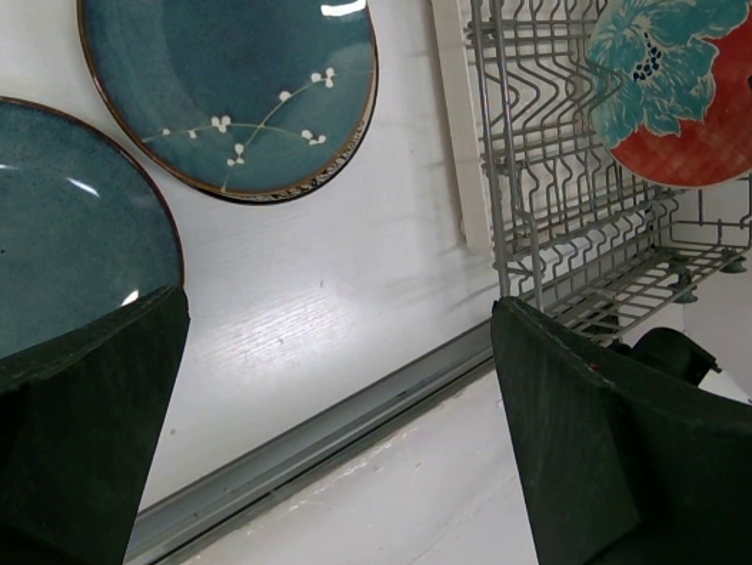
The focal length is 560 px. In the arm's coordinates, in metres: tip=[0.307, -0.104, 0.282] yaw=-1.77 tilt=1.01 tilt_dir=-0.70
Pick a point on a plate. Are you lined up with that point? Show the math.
Plate: at (226, 30)
Where the gripper would land if lowered vertically: (106, 249)
Gap right in the image ~ 0.078 m
Gap up in the image ~ 0.148 m
Image right, in the arm's axes = (cos(yaw), sin(yaw)) = (cos(-1.77), sin(-1.77)) = (-0.198, -0.980)
Image up, in the arm's axes = (-sin(yaw), cos(yaw)) = (0.980, -0.198)
Move = gap right * image right + gap up * image up = 0.078 * (-0.198, -0.980) + 0.148 * (0.980, -0.198) = (0.130, -0.106) m
Goal = tip + move = (0.307, -0.104) + (0.130, -0.106) = (0.437, -0.210) m
Distance to move = sqrt(0.130**2 + (-0.106)**2) = 0.168 m
Lined up (within 0.02 m)? 0.168 >= 0.02, so no
